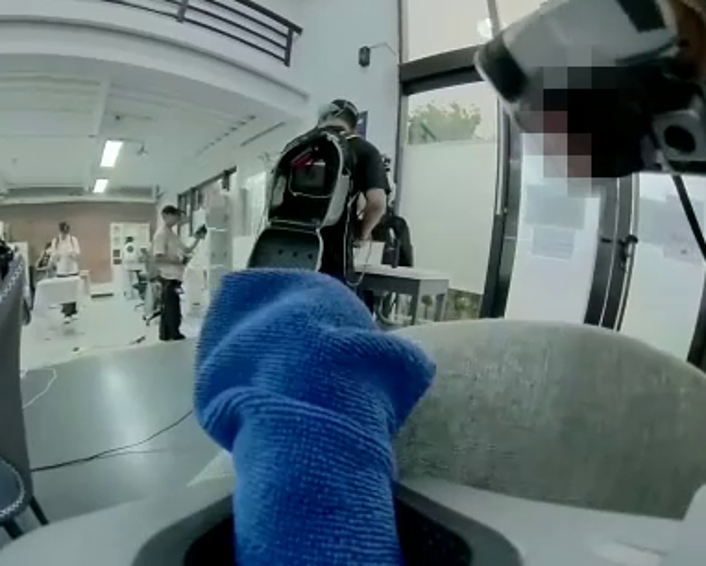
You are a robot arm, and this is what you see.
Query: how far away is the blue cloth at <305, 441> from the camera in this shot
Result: 6 cm
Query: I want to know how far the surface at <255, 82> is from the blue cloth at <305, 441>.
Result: 323 cm
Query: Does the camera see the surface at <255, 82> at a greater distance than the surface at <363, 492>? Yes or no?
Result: yes
